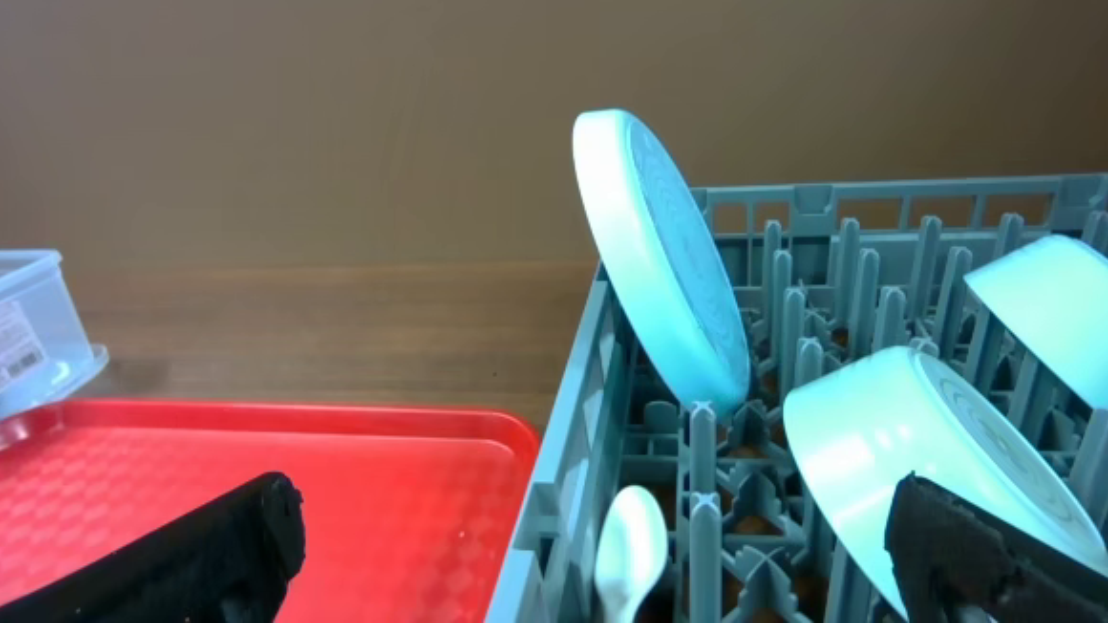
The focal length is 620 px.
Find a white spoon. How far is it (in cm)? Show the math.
Pixel: (631, 553)
Edge pixels: (599, 550), (665, 560)
Apparent size = sqrt((665 - 599)^2 + (560 - 550)^2) = 67 px
Real size ≈ 2.8 cm
Distance = focal length * real size / apparent size = 620 * 2.8 / 67 = 25.9 cm
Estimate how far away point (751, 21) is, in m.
0.509
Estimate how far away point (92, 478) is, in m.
0.395
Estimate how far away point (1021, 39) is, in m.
0.482
